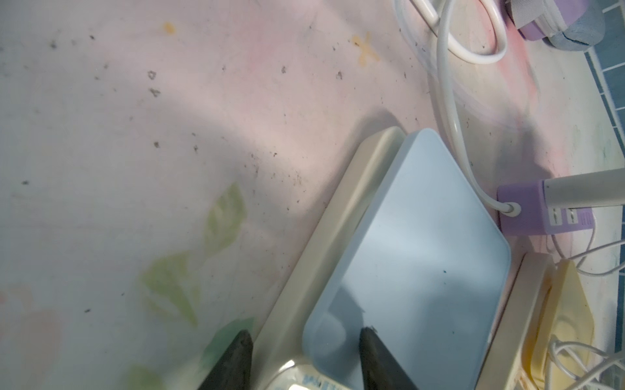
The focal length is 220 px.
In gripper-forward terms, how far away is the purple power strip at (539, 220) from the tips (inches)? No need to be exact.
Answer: 4 inches.
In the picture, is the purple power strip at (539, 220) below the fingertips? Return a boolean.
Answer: False.
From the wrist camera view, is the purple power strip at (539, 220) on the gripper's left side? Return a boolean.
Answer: false
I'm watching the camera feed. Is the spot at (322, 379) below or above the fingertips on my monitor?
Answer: Below.
